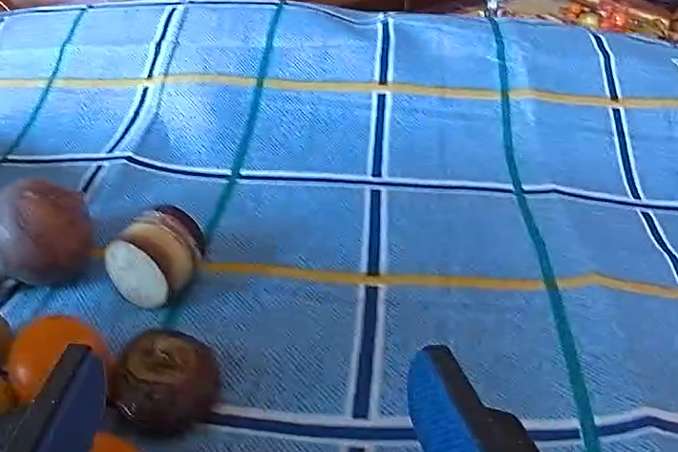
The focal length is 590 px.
Question: The dark brown fruit at (163, 386) — depth in mm?
Answer: 176

Question: Do you know how wide the dark brown fruit at (163, 386) is in mm?
Answer: 34

